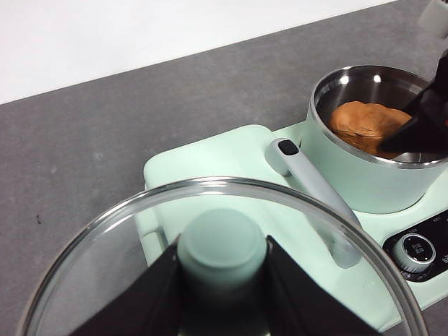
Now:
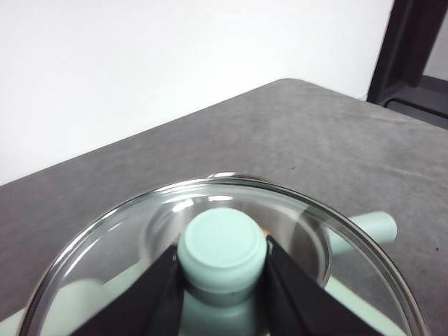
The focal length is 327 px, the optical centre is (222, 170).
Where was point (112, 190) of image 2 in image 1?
[260, 76]
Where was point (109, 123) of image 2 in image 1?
[262, 16]
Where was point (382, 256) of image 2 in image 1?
moved
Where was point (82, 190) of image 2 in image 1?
[237, 72]
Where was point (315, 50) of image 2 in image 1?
out of view
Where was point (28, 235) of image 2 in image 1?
[199, 99]
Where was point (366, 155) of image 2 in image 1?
out of view
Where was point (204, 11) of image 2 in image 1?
out of view
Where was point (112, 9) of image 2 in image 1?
out of view
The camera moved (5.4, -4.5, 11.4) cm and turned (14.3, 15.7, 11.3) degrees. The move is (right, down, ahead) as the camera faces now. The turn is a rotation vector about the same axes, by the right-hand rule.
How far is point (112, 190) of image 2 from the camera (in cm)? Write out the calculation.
Same point in image 1: (260, 76)
Lens distortion: small
With the camera's turn undone = (260, 76) rotated by (-14.3, -15.7, -11.3) degrees = (159, 163)
Disparity in x = 159 − 112 = 47 px
Pixels from centre = 159 − 222 = -63 px
Depth = (focal length × move right − pixels from centre × move ahead) ÷ disparity = (327 × 5.4 − (-63) × 11.4) ÷ 47 = (1765.8 − (-718.2)) ÷ 47 = 2484 ÷ 47 = 52.9 cm
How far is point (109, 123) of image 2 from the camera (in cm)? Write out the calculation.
Same point in image 1: (262, 16)
Lens distortion: small
With the camera's turn undone = (262, 16) rotated by (-14.3, -15.7, -11.3) degrees = (151, 110)
Disparity in x = 151 − 109 = 42 px
Pixels from centre = 151 − 222 = -71 px
Depth = (focal length × move right − pixels from centre × move ahead) ÷ disparity = (327 × 5.4 − (-71) × 11.4) ÷ 42 = (1765.8 − (-809.4)) ÷ 42 = 2575.2 ÷ 42 = 61.3 cm
